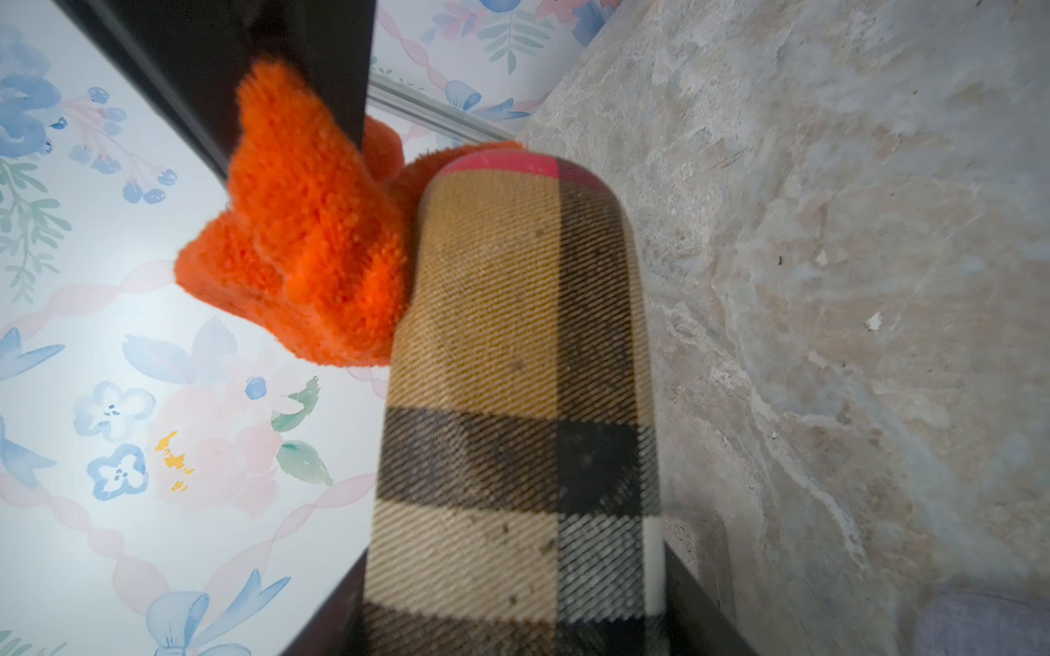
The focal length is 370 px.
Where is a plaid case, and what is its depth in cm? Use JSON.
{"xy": [515, 552], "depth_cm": 5.9}
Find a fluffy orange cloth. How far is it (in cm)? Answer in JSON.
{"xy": [297, 261], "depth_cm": 7.0}
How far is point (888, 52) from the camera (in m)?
0.20
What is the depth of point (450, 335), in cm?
6.7
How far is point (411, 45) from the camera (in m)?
0.56
